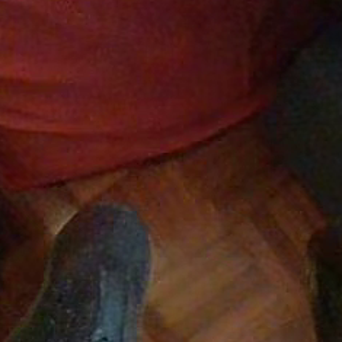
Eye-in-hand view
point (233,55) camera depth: 21.6 inches
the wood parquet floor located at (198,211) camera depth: 27.1 inches
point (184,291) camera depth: 26.3 inches
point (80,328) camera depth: 2.6 inches
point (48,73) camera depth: 18.1 inches
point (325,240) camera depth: 3.9 inches
